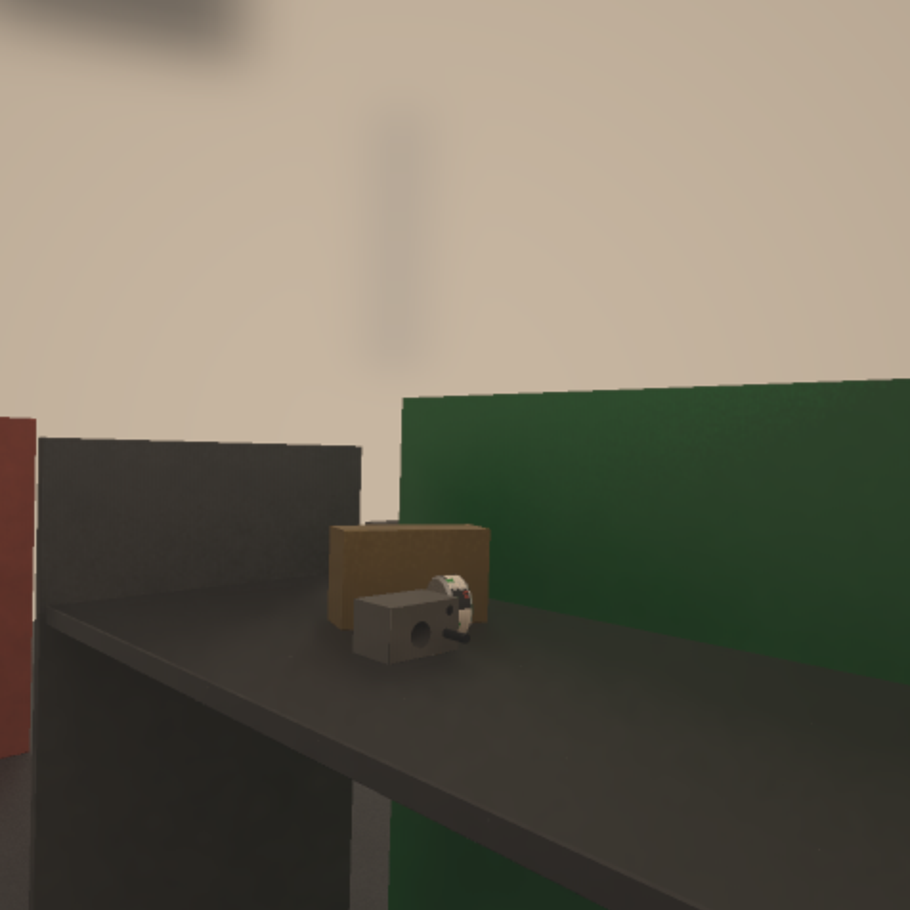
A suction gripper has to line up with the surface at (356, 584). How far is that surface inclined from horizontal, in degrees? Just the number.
90
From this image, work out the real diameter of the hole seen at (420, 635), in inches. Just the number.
1.3
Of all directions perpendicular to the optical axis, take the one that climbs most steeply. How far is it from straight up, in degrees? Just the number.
0
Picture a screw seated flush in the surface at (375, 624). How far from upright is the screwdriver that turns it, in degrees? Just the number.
90
